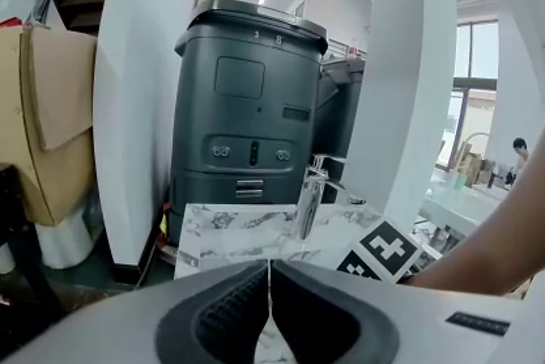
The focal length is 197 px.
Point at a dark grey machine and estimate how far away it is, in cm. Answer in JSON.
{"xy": [248, 121], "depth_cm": 65.7}
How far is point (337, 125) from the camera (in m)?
1.017
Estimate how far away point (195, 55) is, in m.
0.576
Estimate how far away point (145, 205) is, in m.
0.743
